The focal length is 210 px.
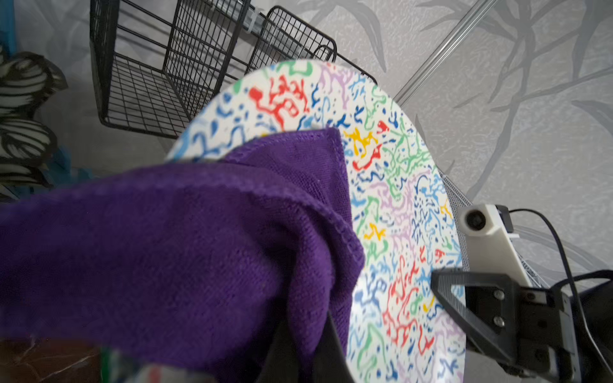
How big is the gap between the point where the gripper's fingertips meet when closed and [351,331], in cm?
4.8

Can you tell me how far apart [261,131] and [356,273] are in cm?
6.7

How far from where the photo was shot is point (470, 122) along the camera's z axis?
631 millimetres

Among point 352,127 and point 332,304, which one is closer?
point 332,304

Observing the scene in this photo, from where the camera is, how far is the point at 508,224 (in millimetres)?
236

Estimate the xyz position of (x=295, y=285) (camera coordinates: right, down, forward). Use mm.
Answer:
(-3, 29, 70)

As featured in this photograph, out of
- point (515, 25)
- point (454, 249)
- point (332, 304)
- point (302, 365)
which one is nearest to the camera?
point (302, 365)

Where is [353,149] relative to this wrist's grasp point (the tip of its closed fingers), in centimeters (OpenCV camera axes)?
(3.3, -7.6, 4.9)

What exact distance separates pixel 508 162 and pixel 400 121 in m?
0.62

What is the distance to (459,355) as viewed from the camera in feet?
0.58

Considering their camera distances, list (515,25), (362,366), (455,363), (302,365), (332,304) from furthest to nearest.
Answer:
(515,25) > (455,363) > (362,366) > (332,304) > (302,365)

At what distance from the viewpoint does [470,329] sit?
0.18 m

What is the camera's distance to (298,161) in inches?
3.96

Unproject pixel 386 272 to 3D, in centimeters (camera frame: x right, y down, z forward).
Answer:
(5.8, 5.4, 15.2)

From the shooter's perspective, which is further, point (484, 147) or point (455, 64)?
point (455, 64)

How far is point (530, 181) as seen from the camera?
0.55m

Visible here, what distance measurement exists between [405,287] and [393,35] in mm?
608

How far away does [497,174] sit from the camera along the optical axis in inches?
23.31

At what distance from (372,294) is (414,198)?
86mm

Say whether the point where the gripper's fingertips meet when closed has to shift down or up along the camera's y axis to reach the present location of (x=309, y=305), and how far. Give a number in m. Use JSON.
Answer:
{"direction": "up", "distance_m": 0.017}

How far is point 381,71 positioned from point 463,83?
25.2 cm

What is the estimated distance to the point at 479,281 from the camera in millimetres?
190

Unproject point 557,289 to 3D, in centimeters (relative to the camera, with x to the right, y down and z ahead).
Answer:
(21.5, 7.9, 18.2)

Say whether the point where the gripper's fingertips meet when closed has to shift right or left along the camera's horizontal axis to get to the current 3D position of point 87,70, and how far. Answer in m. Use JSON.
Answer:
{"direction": "left", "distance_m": 0.326}

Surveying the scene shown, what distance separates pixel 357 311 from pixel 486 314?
0.476 ft

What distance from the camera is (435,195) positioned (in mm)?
197

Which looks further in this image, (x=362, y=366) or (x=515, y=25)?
(x=515, y=25)
